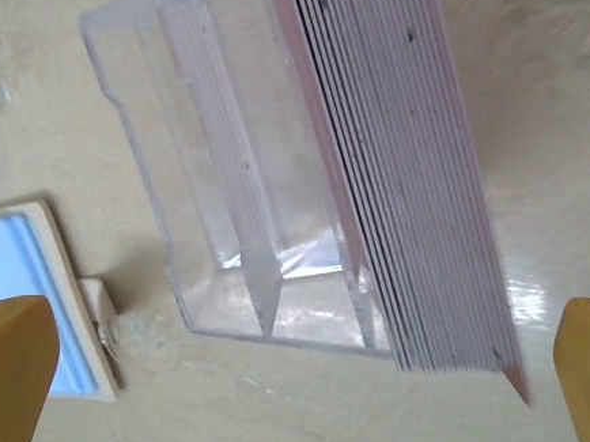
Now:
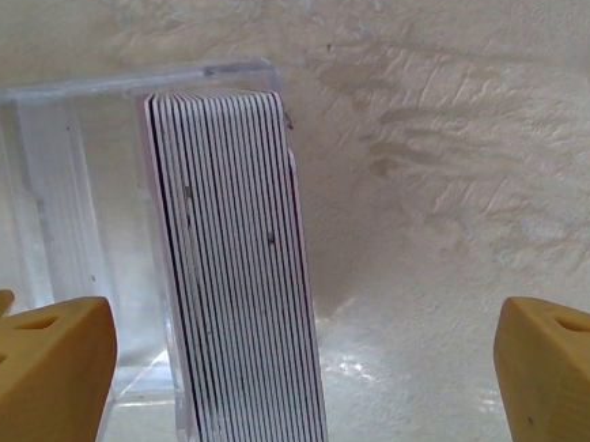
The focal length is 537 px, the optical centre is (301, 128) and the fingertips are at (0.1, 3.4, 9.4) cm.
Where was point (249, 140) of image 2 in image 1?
out of view
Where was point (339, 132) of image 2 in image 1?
out of view
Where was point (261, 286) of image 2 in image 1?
[409, 86]
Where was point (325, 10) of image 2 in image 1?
out of view
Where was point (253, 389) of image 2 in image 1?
[416, 194]
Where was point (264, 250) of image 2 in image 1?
[406, 48]
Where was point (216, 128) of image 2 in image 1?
out of view
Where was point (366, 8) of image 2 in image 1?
out of view
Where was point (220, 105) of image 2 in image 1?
out of view
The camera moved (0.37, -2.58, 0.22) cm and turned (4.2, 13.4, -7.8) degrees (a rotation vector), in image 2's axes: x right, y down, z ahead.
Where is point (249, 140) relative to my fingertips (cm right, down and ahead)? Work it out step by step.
Same point in image 1: out of view, so can't triangulate
Depth ≈ 8.6 cm
Right of the camera = (x - centre x) * depth / focal length = (249 - 301) * 8.6 / 537 = -0.8 cm
Down from the camera = (y - centre y) * depth / focal length = (140 - 128) * 8.6 / 537 = 0.2 cm
From the fingertips = (right, down, depth) - fingertips = (-0.8, 0.2, 8.6) - (0.1, 3.4, 9.4) = (-0.9, -3.2, -0.8) cm
Is that point where the fingertips would close? no
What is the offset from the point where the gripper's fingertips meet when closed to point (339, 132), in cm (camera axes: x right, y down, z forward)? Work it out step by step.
Same point in image 1: out of view, so can't triangulate
Depth ≈ 16.1 cm
Right of the camera = (x - centre x) * depth / focal length = (339 - 301) * 16.1 / 537 = 1.1 cm
Down from the camera = (y - centre y) * depth / focal length = (132 - 128) * 16.1 / 537 = 0.1 cm
From the fingertips = (right, down, depth) - fingertips = (1.1, 0.1, 16.1) - (0.1, 3.4, 9.4) = (1.0, -3.3, 6.7) cm
Is that point where the fingertips would close? no
